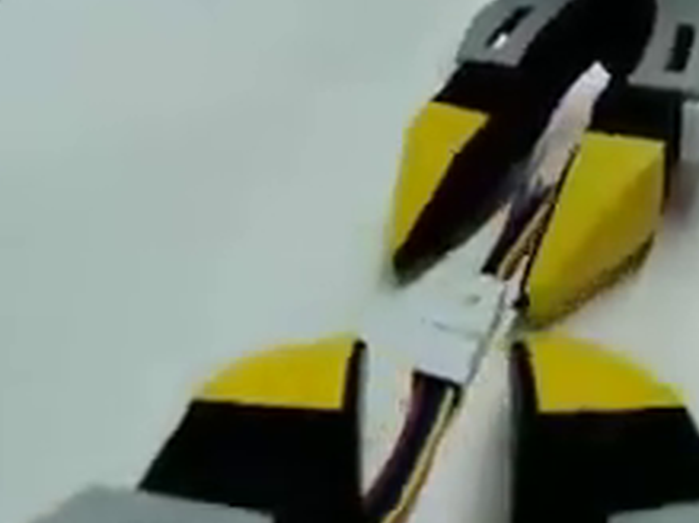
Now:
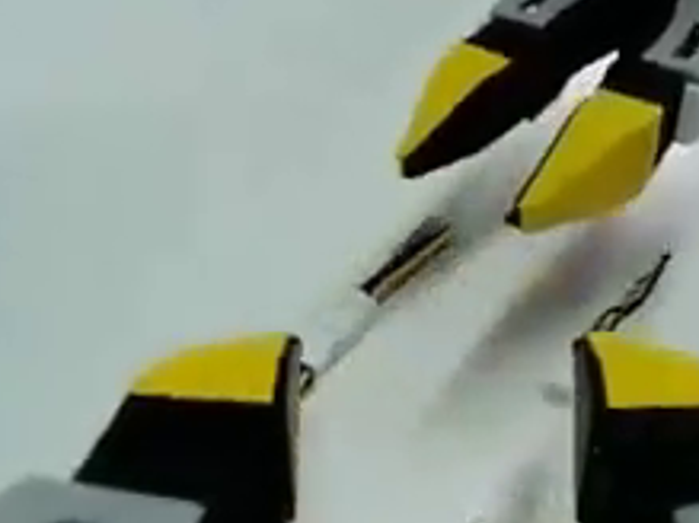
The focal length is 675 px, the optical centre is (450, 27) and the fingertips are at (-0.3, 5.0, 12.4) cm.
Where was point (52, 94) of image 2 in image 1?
[53, 116]
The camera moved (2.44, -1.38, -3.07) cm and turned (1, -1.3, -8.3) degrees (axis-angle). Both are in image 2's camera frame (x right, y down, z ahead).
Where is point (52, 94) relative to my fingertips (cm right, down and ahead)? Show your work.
Match in image 1: (53, 116)
Lens distortion: too large to triangulate
Depth ≈ 25.7 cm
Right of the camera ≈ -17.4 cm
Down from the camera ≈ 2.9 cm
From the fingertips = (right, down, depth) - fingertips = (-17.4, 2.9, 25.7) - (-0.3, 5.0, 12.4) = (-17.1, -2.1, 13.3) cm
Between the fingers? no
